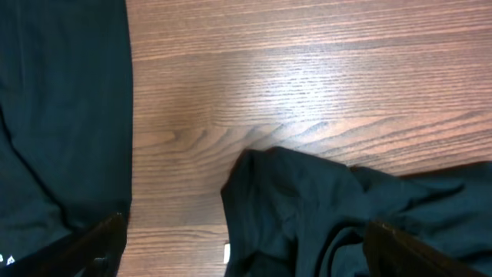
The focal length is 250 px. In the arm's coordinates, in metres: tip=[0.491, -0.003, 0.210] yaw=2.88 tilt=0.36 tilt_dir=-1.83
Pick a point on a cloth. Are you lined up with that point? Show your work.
Cloth: at (303, 202)
Going straight down, the gripper lands at: (246, 150)
Gap right in the picture ≈ 0.072 m
Gap up in the picture ≈ -0.066 m
Picture right, in the arm's axes = (cos(yaw), sin(yaw)) = (cos(2.88), sin(2.88)) = (-0.966, 0.259)
Picture up, in the arm's axes = (-sin(yaw), cos(yaw)) = (-0.259, -0.966)
Move = gap right · picture right + gap up · picture up = 0.072 · (-0.966, 0.259) + (-0.066) · (-0.259, -0.966) = (-0.052, 0.082) m
New position = tip + move = (0.491, -0.003) + (-0.052, 0.082) = (0.439, 0.079) m
Length of the move = √((-0.052)² + 0.082²) = 0.097 m
Lined up (within 0.02 m)? 0.097 ≥ 0.02, so no
